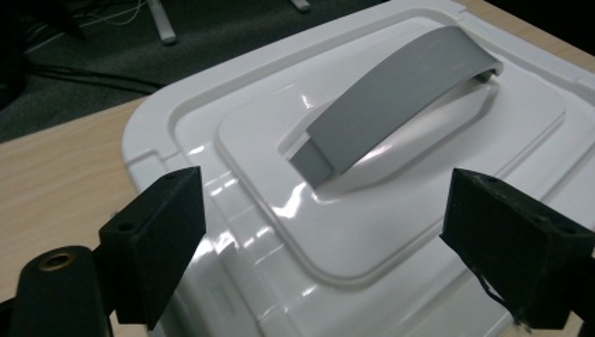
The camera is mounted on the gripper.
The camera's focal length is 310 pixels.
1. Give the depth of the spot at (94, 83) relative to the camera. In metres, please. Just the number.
1.34
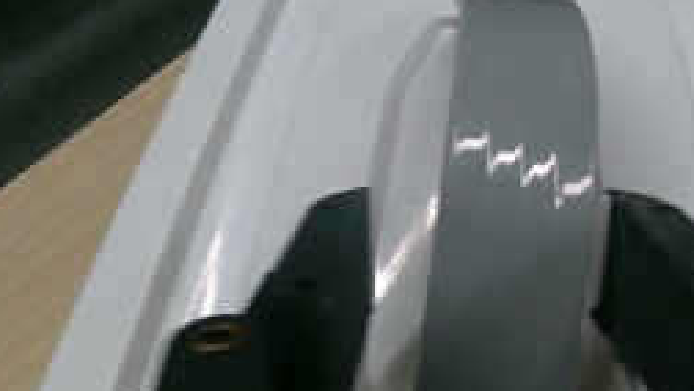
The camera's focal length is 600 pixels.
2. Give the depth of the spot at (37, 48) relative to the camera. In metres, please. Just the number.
1.61
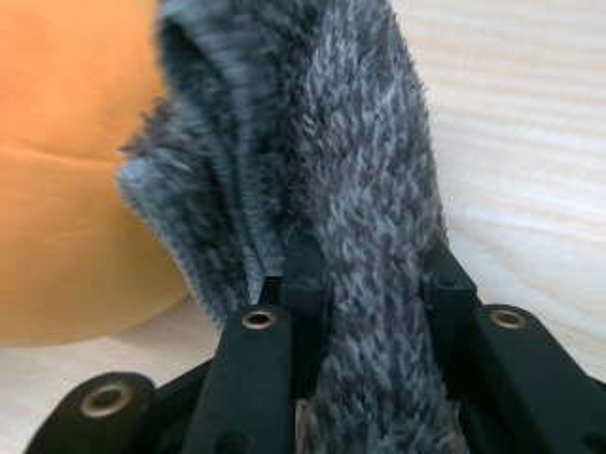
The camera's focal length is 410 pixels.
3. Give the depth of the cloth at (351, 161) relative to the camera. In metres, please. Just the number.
0.08
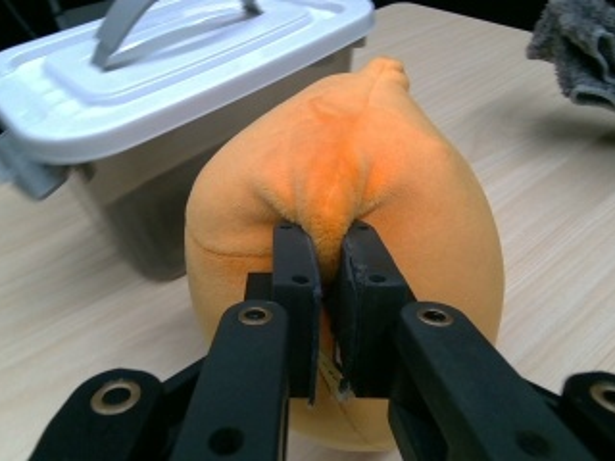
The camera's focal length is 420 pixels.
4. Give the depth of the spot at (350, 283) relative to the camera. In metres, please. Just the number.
0.08
